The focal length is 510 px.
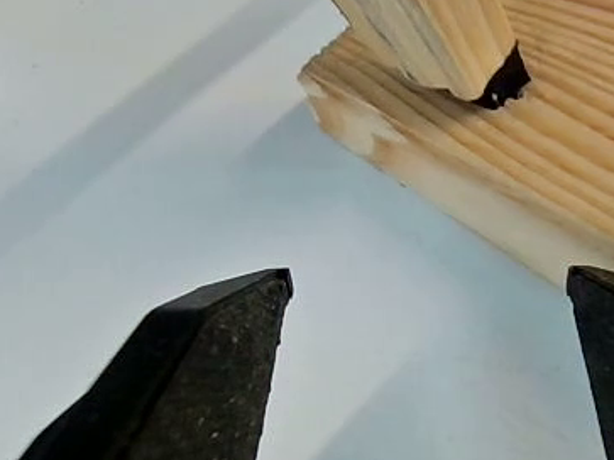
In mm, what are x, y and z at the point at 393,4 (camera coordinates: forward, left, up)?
(106, -18, 47)

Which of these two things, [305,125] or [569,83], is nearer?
[569,83]

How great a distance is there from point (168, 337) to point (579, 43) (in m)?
0.122

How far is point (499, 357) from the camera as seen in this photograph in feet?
0.382

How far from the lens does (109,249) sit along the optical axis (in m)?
0.204

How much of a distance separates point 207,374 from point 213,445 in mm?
10

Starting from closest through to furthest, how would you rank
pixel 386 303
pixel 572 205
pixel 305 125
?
pixel 572 205 → pixel 386 303 → pixel 305 125

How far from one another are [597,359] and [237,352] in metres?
0.058

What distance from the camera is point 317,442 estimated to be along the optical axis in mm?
127

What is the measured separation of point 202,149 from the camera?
0.707ft

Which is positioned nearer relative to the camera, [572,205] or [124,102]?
[572,205]

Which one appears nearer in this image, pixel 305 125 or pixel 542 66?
pixel 542 66

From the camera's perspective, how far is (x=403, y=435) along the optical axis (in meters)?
0.117

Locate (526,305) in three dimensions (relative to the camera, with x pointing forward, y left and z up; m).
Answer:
(0.120, -0.055, -0.019)

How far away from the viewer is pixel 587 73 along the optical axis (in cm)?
11.9

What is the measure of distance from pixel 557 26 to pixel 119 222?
0.166 m

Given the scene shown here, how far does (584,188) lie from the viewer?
10.2cm

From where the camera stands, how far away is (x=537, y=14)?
0.138 meters

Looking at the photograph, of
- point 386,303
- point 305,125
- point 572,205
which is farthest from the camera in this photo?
point 305,125

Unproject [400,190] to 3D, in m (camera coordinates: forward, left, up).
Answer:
(0.159, -0.029, 0.013)

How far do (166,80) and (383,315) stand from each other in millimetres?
169

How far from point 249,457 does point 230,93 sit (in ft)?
0.569

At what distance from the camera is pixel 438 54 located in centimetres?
11.3
